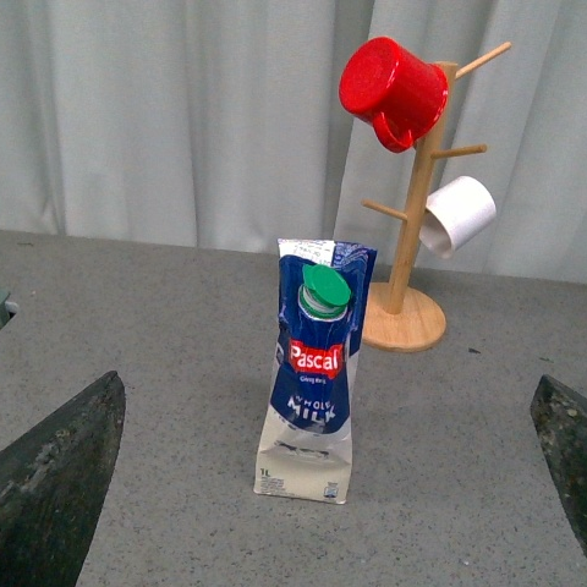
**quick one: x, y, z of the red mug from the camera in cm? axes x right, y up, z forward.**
[9.2, 17.2, 39.7]

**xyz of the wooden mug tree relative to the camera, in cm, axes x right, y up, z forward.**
[14.9, -2.3, 58.9]

